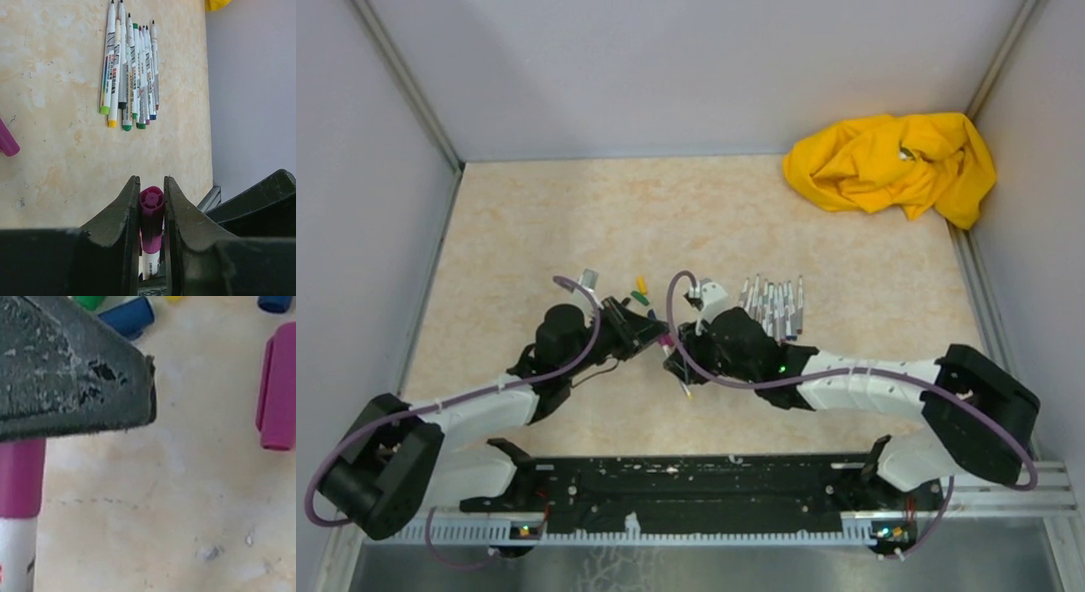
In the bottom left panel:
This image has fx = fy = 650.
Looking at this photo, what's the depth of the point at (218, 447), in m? 0.238
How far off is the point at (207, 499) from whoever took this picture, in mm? 235
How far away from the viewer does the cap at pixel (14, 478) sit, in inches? 4.7
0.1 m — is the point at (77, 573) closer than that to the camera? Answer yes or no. no
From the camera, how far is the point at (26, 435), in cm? 11.0
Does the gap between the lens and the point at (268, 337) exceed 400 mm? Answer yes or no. no
